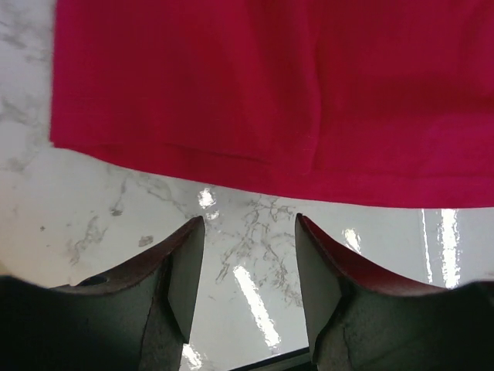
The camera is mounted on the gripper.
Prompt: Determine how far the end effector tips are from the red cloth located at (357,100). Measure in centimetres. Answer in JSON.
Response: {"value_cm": 8.4}

